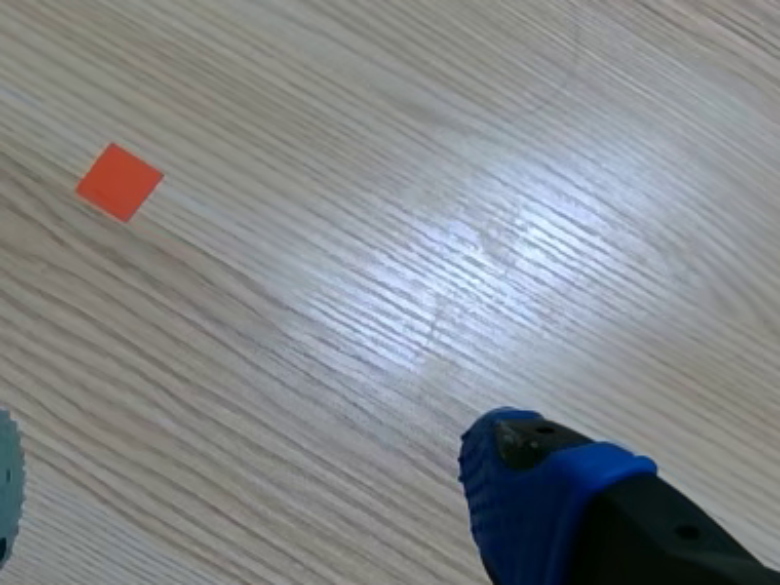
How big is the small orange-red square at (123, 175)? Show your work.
Real span: about 2.0 cm
Endpoints: (102, 208), (136, 157)
Apparent span = sqrt((136 - 102)^2 + (208 - 157)^2) = 61 px
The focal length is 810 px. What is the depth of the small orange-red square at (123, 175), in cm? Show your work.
Depth = focal length * real span / apparent span = 810 * 2.0 / 61 = 26.6 cm
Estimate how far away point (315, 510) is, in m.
0.247
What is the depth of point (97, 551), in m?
0.233
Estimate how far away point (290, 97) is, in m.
0.268
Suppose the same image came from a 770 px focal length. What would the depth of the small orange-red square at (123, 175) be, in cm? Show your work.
Depth = focal length * real span / apparent span = 770 * 2.0 / 61 = 25.2 cm
